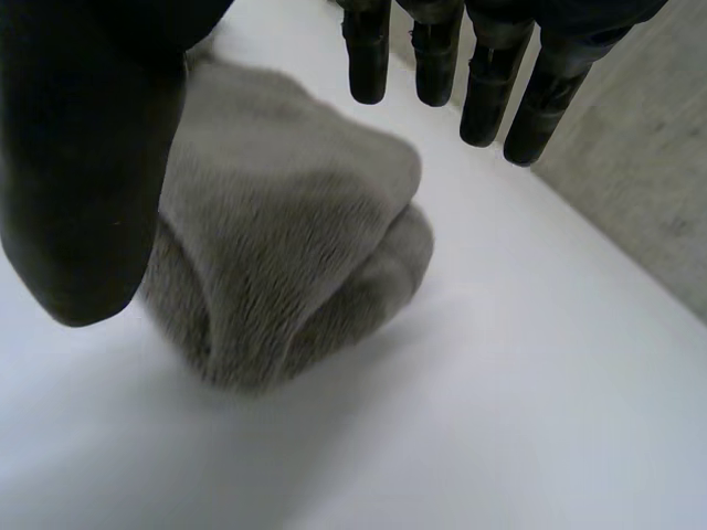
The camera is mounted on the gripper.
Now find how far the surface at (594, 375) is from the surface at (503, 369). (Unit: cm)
About 9.9 centimetres
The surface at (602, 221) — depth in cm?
About 64.3 centimetres
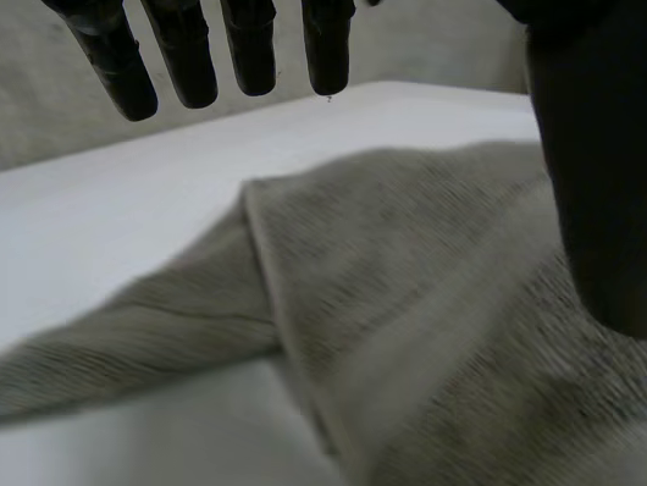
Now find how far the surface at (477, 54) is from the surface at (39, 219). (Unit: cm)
About 100.9 centimetres
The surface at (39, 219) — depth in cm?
About 46.7 centimetres
